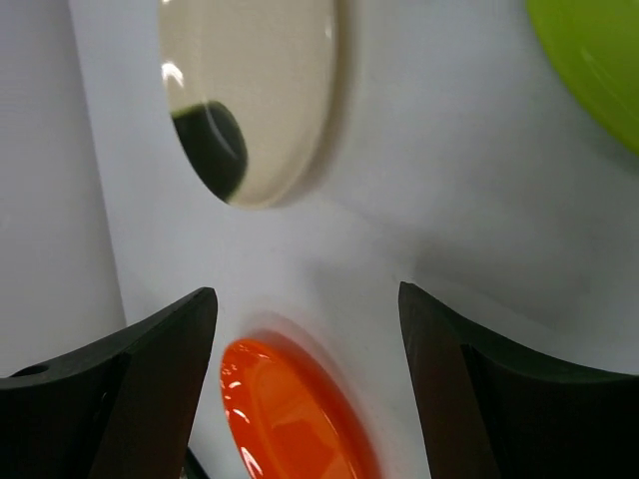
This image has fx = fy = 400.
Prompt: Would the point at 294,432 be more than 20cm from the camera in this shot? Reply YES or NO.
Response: YES

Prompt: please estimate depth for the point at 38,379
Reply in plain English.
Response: It's roughly 6.6cm from the lens.

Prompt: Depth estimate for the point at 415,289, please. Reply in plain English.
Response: Somewhere near 13.3cm.

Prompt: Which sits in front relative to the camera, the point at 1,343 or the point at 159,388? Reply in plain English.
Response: The point at 159,388 is closest.

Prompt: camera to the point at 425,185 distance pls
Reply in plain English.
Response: Approximately 14.0cm.

